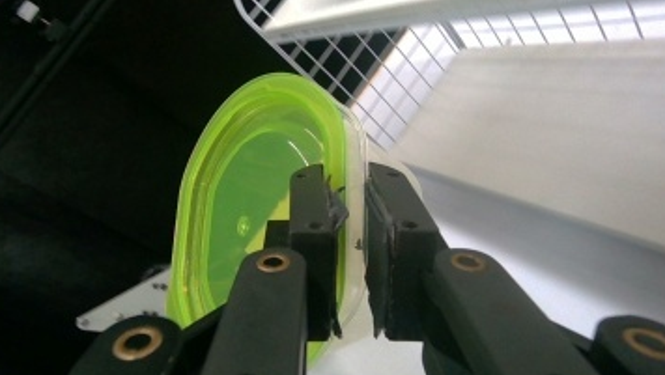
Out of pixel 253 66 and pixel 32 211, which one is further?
pixel 253 66

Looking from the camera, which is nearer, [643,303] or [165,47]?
[643,303]

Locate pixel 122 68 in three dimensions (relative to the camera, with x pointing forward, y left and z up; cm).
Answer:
(106.5, 57.6, 32.7)

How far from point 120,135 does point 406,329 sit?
120.8 centimetres

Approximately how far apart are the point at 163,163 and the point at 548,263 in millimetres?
1124

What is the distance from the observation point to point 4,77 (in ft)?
3.02

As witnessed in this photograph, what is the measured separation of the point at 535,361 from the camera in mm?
54

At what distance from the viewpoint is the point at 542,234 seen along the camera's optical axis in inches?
11.84

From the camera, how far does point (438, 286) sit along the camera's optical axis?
7.2cm

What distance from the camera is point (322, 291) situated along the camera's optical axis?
82 mm

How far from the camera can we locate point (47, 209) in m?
1.05

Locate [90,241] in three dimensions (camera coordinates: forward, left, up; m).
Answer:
(1.122, 0.693, -0.155)

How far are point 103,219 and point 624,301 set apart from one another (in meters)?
1.21

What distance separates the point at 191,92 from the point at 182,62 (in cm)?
9.0

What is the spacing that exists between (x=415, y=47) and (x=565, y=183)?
26.4 cm

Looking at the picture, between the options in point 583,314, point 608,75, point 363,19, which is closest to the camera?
point 363,19

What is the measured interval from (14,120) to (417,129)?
3.316 ft

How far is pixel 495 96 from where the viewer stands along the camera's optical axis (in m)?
0.38

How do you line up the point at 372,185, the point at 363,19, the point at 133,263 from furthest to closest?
the point at 133,263 > the point at 363,19 > the point at 372,185

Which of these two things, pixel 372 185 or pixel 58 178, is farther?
pixel 58 178

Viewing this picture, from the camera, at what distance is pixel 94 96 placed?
1046 millimetres

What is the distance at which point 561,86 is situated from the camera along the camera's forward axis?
0.34 m

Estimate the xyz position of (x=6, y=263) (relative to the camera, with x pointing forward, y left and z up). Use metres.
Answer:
(1.023, 0.862, -0.203)
